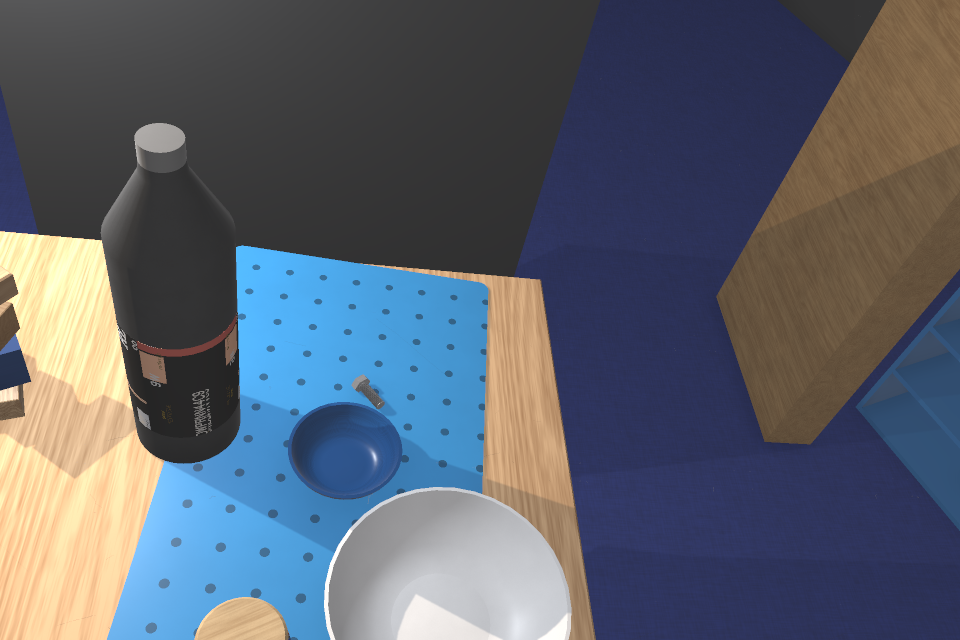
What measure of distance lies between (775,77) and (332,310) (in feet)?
7.958

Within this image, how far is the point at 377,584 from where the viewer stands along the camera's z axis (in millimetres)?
688

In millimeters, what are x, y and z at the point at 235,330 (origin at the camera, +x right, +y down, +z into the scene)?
(-190, 8, 667)

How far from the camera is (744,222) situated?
230.5 centimetres

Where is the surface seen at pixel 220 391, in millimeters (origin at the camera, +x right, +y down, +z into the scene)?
(-208, 57, 689)

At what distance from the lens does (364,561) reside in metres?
0.684

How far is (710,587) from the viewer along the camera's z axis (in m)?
1.558

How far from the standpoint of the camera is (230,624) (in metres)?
0.544

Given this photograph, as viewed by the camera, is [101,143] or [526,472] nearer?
[526,472]

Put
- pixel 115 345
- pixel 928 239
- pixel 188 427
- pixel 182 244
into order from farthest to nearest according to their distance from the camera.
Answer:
pixel 928 239 → pixel 115 345 → pixel 188 427 → pixel 182 244

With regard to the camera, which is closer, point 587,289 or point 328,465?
point 328,465

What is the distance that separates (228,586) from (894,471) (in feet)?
5.184

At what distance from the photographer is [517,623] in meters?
0.687

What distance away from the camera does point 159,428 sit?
2.295ft

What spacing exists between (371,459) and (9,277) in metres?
0.330

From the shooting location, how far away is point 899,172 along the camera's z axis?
1445 mm

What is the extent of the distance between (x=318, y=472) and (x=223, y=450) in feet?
0.281
